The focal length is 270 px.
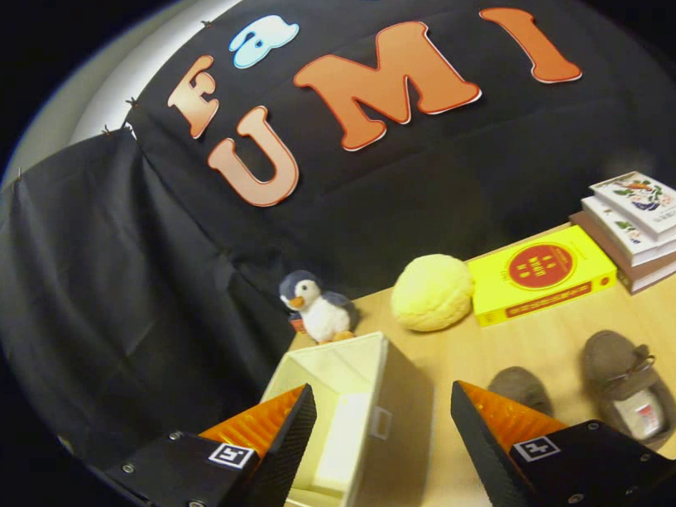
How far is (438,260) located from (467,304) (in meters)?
0.111

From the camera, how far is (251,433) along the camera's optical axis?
0.276ft

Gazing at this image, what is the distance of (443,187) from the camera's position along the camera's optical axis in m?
0.614

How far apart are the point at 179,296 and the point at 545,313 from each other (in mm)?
1080

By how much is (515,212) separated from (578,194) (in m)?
0.191

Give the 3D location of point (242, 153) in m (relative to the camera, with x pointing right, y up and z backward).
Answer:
(-0.309, 0.359, -0.763)

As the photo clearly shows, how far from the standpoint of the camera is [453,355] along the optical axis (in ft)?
1.318

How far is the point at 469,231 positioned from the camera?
649 millimetres

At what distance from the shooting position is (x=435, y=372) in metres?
0.392

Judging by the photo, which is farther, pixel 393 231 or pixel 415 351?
pixel 393 231

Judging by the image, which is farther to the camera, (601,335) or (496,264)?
(496,264)

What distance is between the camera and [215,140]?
30.32 inches

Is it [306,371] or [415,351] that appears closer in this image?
[306,371]

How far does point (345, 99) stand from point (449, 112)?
248 mm

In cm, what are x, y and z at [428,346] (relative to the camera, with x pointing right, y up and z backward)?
(16.5, -19.9, -46.0)

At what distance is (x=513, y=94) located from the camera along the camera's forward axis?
1.373ft

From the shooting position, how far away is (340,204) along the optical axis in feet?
2.460

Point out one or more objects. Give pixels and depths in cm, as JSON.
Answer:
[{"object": "yellow book", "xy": [540, 274], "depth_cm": 38.2}, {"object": "yellow ball", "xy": [433, 293], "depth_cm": 43.4}, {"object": "toy penguin", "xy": [318, 306], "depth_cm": 61.5}]
